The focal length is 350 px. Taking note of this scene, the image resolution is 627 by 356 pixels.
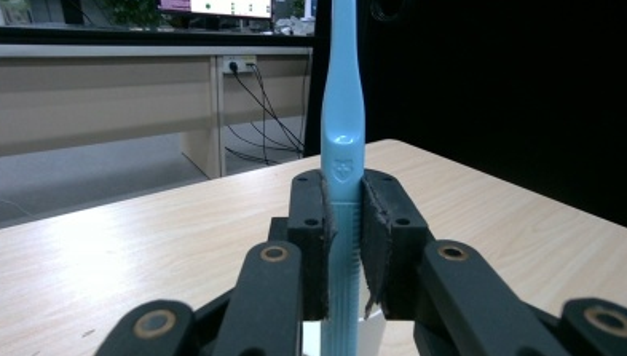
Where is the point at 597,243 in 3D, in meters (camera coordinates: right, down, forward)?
(0.370, 0.085, 0.447)

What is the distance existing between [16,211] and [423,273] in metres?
1.94

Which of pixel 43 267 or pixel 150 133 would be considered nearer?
pixel 43 267

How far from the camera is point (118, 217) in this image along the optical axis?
407 mm

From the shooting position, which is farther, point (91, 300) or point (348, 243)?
point (91, 300)

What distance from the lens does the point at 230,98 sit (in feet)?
5.60

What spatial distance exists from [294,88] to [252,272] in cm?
194.6

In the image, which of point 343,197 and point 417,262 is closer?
point 417,262

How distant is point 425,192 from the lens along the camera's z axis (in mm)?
542

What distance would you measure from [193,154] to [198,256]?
181.4 centimetres

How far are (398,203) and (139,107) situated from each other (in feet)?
5.16

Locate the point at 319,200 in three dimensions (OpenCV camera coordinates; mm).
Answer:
(2, 5, 86)

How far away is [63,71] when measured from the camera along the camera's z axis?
121.3 cm

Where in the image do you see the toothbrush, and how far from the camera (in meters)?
(342, 154), 0.091 meters

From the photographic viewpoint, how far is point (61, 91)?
4.058 ft

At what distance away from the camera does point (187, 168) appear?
81.57 inches

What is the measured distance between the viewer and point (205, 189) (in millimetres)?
489

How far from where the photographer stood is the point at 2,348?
0.25 meters
